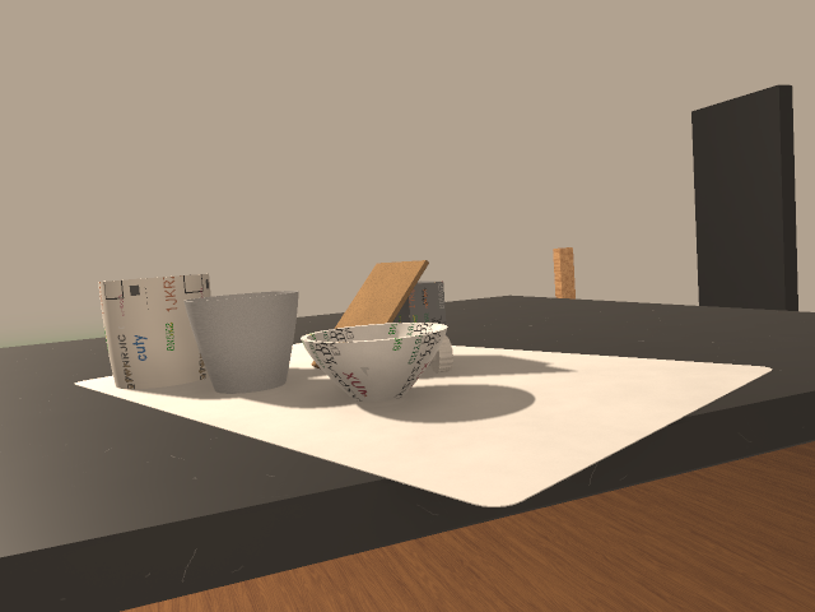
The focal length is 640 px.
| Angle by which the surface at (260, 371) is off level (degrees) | 75 |
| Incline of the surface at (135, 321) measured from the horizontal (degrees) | 88 |
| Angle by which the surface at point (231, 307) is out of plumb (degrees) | 8 |
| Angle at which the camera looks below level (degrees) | 4 |
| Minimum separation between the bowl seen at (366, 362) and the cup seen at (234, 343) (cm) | 4 |
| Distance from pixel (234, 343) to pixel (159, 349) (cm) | 10 |
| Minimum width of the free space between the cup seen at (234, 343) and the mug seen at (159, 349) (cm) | 2 |
